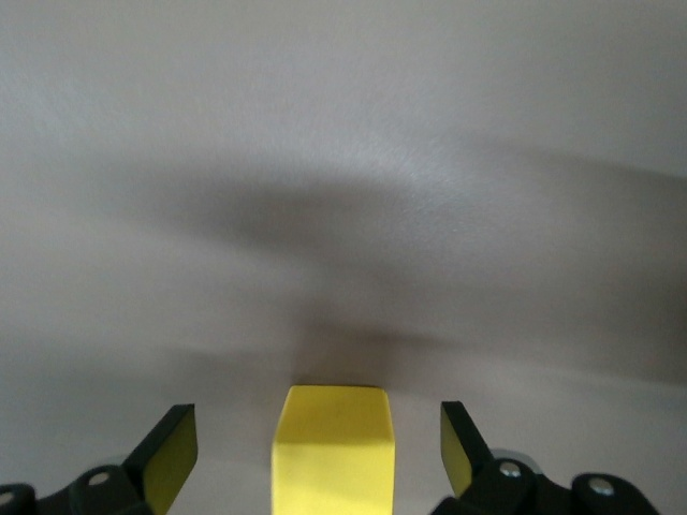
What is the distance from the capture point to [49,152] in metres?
0.195

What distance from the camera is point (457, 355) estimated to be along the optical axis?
0.677ft

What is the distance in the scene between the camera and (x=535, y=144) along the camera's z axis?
0.192 m

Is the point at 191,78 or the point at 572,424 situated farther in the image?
the point at 572,424

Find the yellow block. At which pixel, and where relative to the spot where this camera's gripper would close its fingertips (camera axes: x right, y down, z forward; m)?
(334, 440), offset (0.006, 0.012, -0.001)

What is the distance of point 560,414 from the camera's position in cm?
21.0

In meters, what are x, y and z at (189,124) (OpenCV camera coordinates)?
(-0.073, -0.063, 0.193)

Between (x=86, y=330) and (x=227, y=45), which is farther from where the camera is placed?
(x=86, y=330)

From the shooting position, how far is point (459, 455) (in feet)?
0.405

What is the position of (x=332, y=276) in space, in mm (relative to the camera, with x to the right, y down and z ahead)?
(-7, 8, 202)

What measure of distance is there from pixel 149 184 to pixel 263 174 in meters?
0.055

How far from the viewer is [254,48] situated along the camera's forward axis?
188 mm

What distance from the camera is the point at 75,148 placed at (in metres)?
0.195

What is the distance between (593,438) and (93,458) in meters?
0.261

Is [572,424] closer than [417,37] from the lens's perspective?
No

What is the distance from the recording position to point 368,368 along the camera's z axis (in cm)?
20.9

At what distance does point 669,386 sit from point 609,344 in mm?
39

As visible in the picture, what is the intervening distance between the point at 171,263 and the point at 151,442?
10.0 cm
